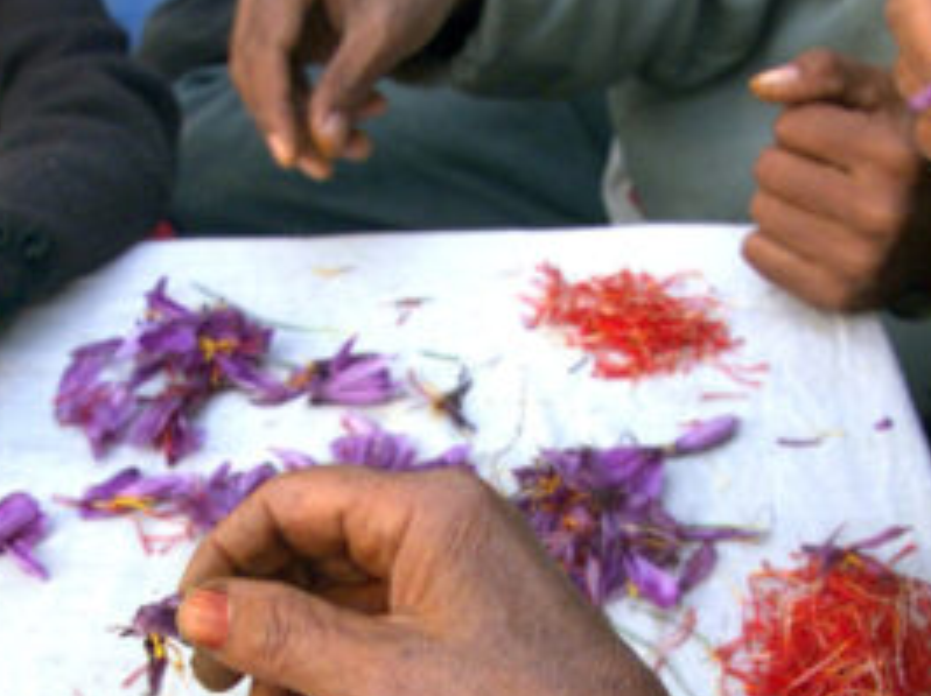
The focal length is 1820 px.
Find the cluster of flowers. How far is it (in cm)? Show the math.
Location: (194, 375)
Edge pixels: (57, 386), (386, 365)
Apparent size = √((386 - 57)² + (386 - 365)²) = 330 px
Real size ≈ 11.4 cm
Depth = focal length × real size / apparent size = 1820 × 11.4 / 330 = 62.9 cm
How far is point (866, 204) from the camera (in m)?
0.61
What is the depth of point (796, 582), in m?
0.56
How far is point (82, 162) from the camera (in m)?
0.67
